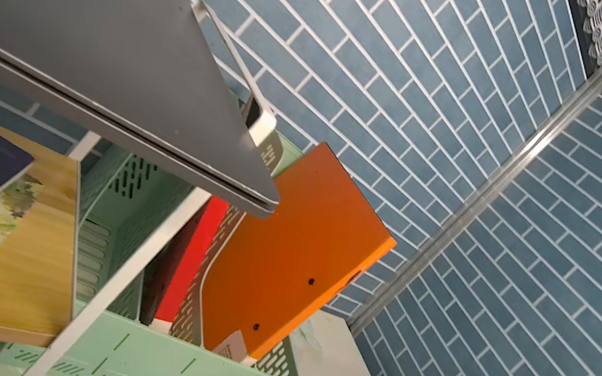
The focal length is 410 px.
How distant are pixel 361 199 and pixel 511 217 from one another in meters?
0.541

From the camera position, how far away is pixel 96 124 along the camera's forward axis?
0.171 m

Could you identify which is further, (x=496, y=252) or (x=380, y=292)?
(x=380, y=292)

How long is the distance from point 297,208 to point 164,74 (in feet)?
1.313

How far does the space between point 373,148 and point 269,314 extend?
0.355m

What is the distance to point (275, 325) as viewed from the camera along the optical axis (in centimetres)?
53.4

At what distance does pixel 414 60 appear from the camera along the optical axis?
2.223 ft

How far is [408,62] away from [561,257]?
0.513m

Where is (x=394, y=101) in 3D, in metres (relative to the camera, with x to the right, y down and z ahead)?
(0.171, -0.146, 0.717)

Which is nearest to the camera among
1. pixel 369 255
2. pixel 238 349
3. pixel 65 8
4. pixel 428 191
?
pixel 65 8

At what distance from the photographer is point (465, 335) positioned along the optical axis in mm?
900

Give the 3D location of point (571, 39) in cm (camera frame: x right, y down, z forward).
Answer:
(56.7, -29.0, 76.2)

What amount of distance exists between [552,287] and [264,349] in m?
0.619

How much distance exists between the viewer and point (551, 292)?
0.800 m

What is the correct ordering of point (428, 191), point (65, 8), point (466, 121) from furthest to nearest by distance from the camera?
point (428, 191) > point (466, 121) > point (65, 8)

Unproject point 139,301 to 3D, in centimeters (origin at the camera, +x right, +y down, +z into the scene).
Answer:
(-17.0, 11.3, 50.1)

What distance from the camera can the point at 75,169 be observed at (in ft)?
1.419

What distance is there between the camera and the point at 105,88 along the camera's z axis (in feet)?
0.593

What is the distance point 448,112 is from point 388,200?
8.48 inches

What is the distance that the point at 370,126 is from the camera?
73.7cm

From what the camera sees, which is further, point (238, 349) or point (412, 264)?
point (412, 264)

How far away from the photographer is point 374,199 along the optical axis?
0.848m

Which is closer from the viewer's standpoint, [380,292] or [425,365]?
[425,365]
